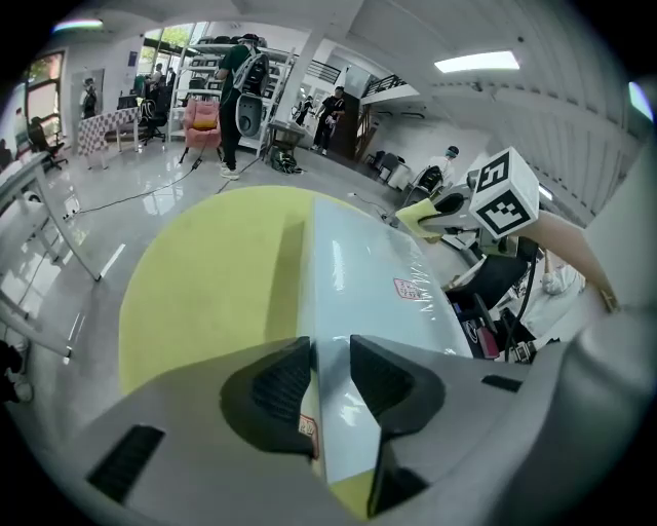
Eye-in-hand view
- the cloth seen at (412, 214) depth (cm): 26.5
- farther from viewpoint the box seen at (359, 289) vs pixel (353, 189): pixel (353, 189)
